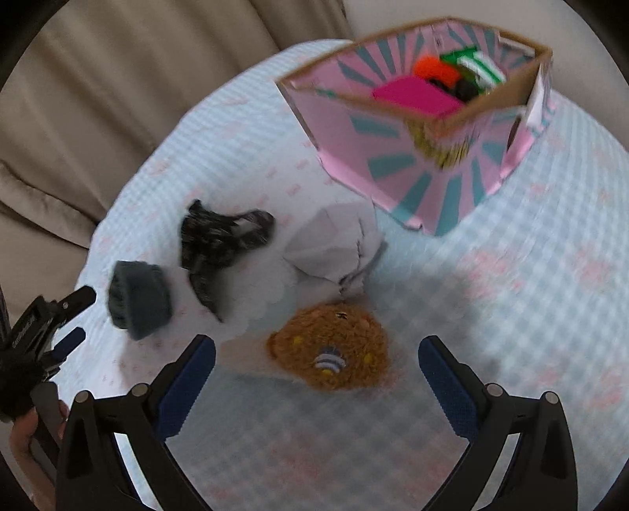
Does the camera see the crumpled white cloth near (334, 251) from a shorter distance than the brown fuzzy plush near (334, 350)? no
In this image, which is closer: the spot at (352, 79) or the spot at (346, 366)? the spot at (346, 366)
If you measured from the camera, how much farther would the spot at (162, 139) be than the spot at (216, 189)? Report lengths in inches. 9.2 inches
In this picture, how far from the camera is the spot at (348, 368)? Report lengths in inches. 4.9 inches
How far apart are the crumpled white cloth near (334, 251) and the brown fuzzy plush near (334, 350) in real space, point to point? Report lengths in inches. 2.9 inches
